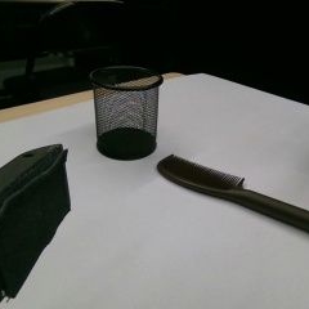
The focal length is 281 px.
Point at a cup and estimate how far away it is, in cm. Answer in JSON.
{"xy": [126, 112], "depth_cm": 33.0}
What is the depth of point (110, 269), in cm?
22.6
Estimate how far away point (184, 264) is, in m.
0.237
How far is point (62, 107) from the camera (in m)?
0.526
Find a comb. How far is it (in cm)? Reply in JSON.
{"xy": [241, 193], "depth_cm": 30.7}
